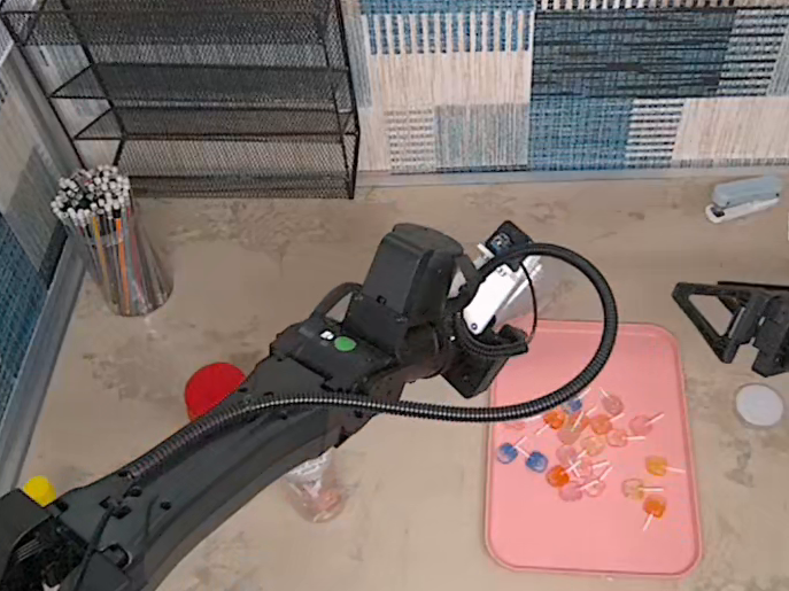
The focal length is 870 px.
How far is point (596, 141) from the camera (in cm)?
123.5
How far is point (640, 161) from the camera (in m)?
1.268
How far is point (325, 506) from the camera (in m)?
0.899
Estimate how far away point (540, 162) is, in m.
1.260
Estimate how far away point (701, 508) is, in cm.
90.5
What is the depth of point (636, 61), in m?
1.136
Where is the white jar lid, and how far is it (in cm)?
(755, 403), 100.5 cm
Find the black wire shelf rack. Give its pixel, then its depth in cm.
(190, 67), 112.5 cm
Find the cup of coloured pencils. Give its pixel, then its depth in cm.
(100, 201), 95.9 cm
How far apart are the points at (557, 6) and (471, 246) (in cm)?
32.4
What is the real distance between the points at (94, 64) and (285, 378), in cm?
69.8
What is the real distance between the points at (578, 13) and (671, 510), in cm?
59.8
